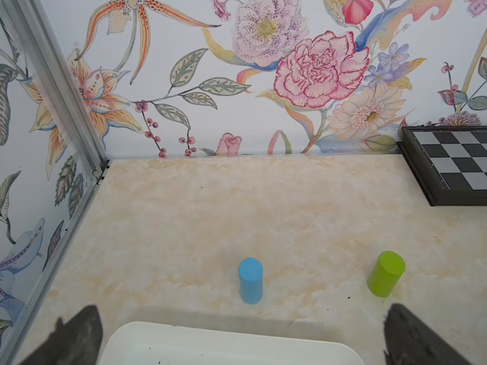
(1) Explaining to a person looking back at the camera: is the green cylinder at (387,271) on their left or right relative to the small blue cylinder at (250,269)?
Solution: left
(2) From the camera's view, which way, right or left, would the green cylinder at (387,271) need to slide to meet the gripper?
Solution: left
